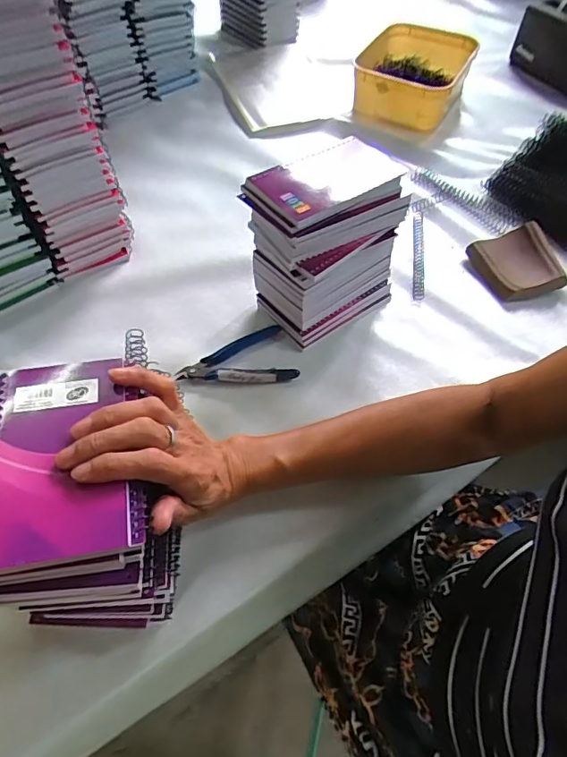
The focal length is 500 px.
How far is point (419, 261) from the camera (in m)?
0.611
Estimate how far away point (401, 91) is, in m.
0.785
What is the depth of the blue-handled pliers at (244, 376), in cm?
50.2
